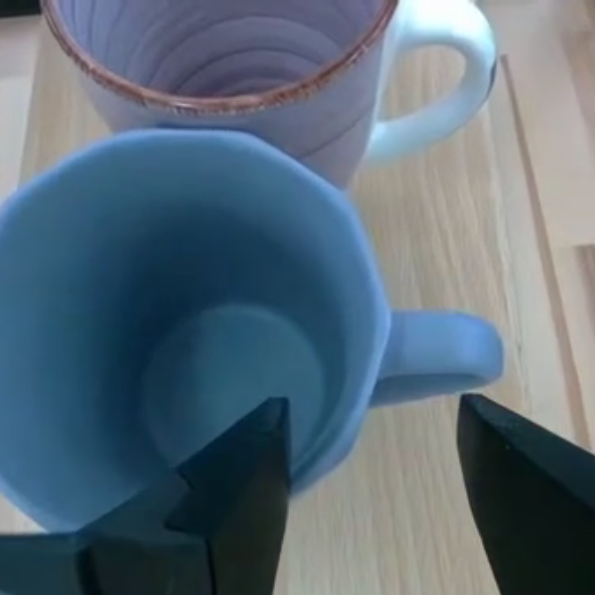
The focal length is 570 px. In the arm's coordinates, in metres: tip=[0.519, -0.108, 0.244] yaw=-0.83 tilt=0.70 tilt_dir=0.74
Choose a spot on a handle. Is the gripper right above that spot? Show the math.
Handle: pixel (446, 354)
Where the gripper would land: (338, 497)
Offset right in the image ≈ 0.016 m
Offset up in the image ≈ 0.015 m
Image right, in the arm's axes = (cos(yaw), sin(yaw)) = (cos(-0.83), sin(-0.83)) = (0.675, -0.738)
Image up, in the arm's axes = (-sin(yaw), cos(yaw)) = (0.738, 0.675)
Move = offset right · image right + offset up · image up = 0.016 · (0.675, -0.738) + 0.015 · (0.738, 0.675) = (0.022, -0.002) m
Target = tip + move = (0.519, -0.108) + (0.022, -0.002) = (0.541, -0.110) m
Distance to move = √(0.022² + (-0.002)²) = 0.022 m
Lined up (within 0.02 m)? 0.022 ≥ 0.02, so no
